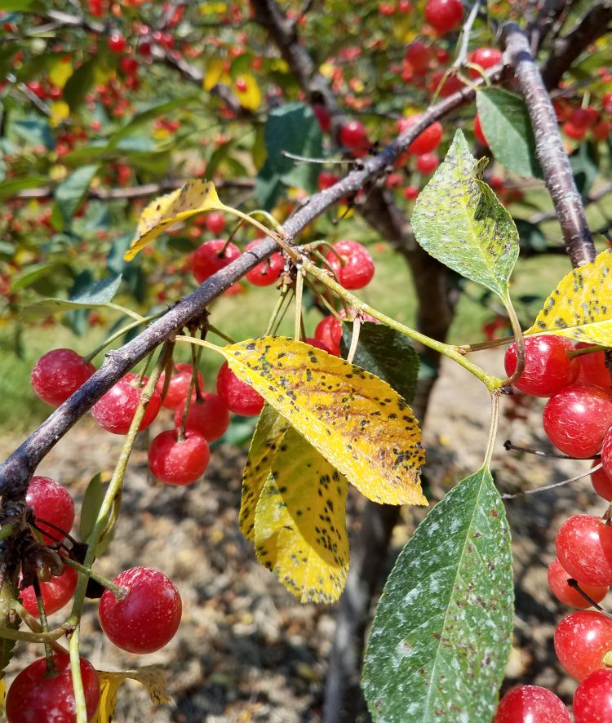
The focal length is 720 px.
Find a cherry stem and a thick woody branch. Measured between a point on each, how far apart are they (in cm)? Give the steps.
Cherry stem: pixel (552, 485), depth ≈ 19.3 cm
Thick woody branch: pixel (549, 147), depth ≈ 20.8 cm
Difference in the image plane ≈ 9.5 cm
Depth difference = 20.8 - 19.3 = 1.5 cm
Distance = √(difference in the image plane² + depth difference²) = √(9.5² + 1.5²) = 9.6 cm
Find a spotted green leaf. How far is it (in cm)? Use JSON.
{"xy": [445, 615], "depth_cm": 16.8}
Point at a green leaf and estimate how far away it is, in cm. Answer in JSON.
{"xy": [466, 222], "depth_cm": 19.6}
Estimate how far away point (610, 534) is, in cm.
18.5
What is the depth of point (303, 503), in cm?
19.8
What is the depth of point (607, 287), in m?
0.18
